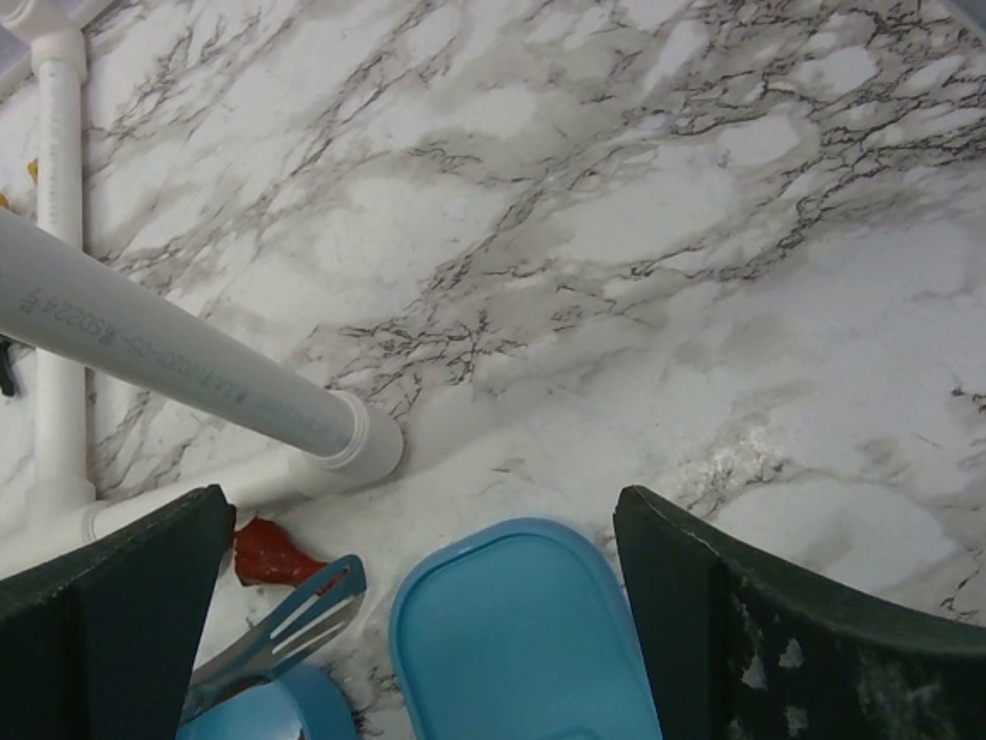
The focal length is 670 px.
**Question:** from the fingertips, is the blue lid at (533,686) under 0.1 m away
**Answer:** No

